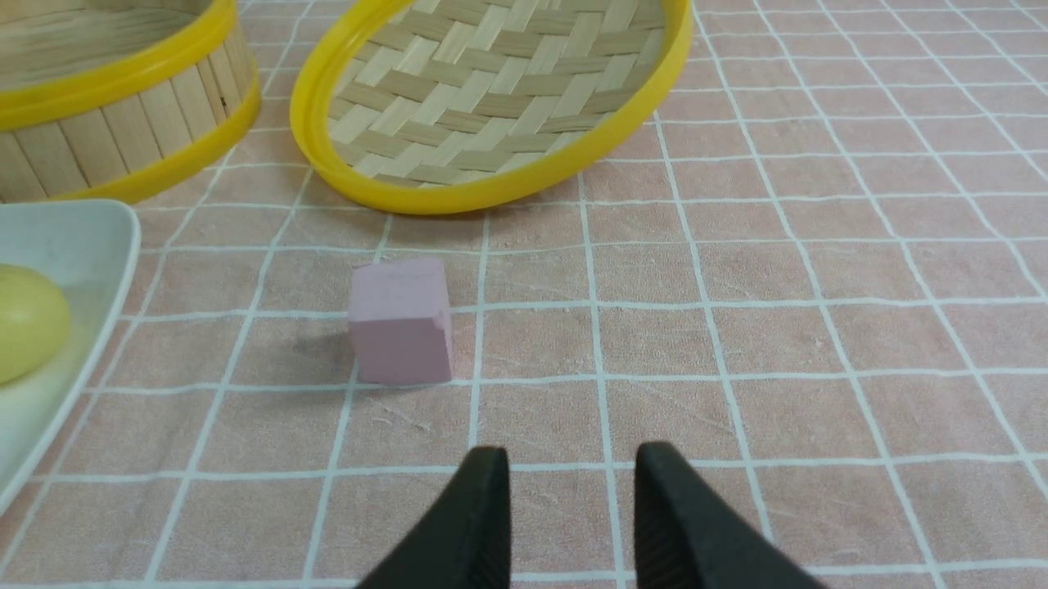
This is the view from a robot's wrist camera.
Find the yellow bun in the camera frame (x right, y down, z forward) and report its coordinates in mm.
(-186, -1, 274)
